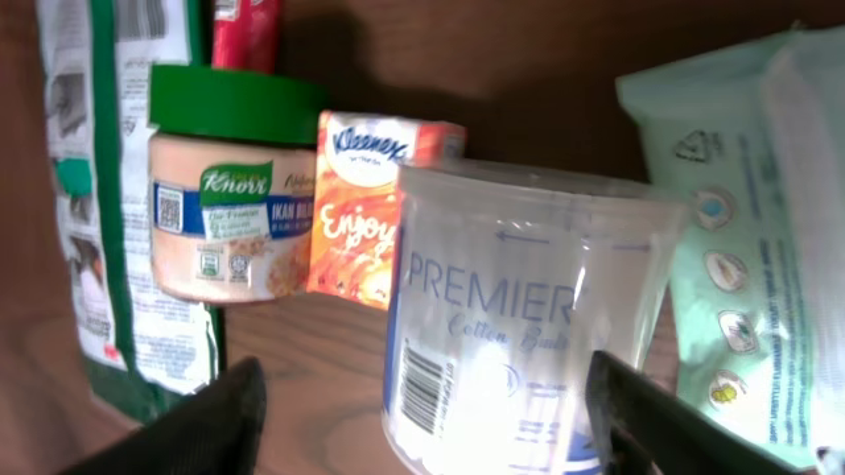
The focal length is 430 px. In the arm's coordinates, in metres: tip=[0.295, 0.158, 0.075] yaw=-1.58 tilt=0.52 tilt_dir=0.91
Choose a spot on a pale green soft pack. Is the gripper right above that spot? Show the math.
Pale green soft pack: pixel (691, 100)
Spot straight below the gripper: (431, 378)
Gap right in the image ≈ 0.055 m
Gap up in the image ≈ 0.070 m
Image right, in the arm's axes = (cos(yaw), sin(yaw)) = (cos(-1.58), sin(-1.58)) = (-0.009, -1.000)
Image up, in the arm's axes = (-sin(yaw), cos(yaw)) = (1.000, -0.009)
Move = gap right × image right + gap up × image up = 0.055 × (-0.009, -1.000) + 0.070 × (1.000, -0.009) = (0.070, -0.056) m
New position = tip + move = (0.295, 0.158) + (0.070, -0.056) = (0.365, 0.102) m
Distance to move = √(0.070² + (-0.056)²) = 0.090 m
Lined up (within 0.02 m)? 0.090 ≥ 0.02, so no
